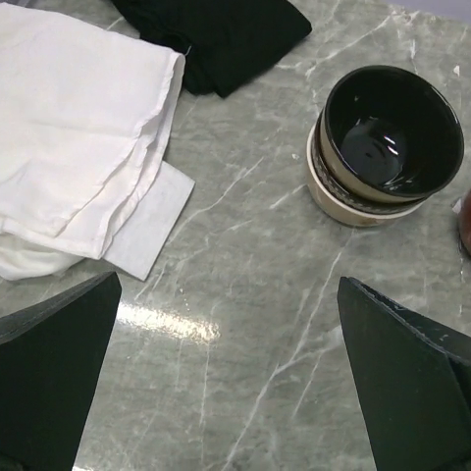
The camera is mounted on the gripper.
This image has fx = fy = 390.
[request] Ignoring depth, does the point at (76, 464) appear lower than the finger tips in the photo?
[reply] Yes.
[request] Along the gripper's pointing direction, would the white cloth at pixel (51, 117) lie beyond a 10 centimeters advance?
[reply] yes
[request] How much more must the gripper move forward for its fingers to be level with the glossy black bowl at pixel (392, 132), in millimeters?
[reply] About 200 millimeters, forward only.
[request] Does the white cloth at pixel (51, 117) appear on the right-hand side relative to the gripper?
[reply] no
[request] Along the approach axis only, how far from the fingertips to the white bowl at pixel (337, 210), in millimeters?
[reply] The white bowl at pixel (337, 210) is 146 millimeters ahead.
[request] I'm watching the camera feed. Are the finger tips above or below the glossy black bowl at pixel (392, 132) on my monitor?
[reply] In the image, the finger tips are below the glossy black bowl at pixel (392, 132).
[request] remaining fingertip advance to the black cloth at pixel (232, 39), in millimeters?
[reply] 350 millimeters forward.
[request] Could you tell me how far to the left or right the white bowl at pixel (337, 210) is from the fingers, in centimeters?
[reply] Close to 8.4 centimeters to the right.
